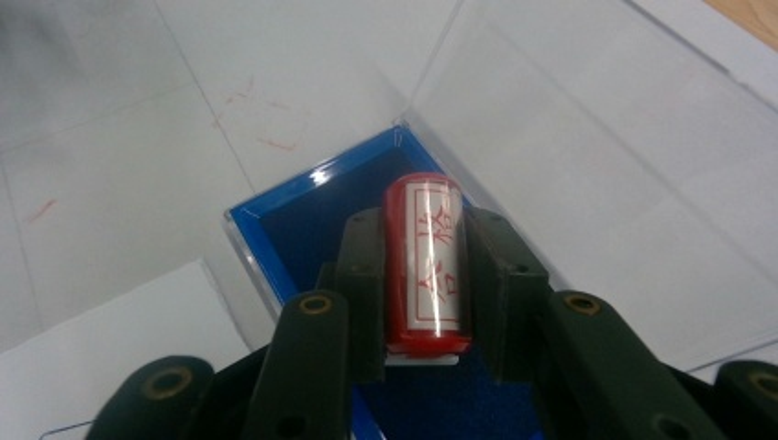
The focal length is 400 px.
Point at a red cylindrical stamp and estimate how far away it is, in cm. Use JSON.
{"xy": [428, 307], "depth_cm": 8.4}
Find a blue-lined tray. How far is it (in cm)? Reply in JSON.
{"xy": [433, 402], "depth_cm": 12.9}
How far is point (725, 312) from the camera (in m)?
0.163
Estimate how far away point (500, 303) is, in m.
0.073
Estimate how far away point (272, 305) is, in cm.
15.3
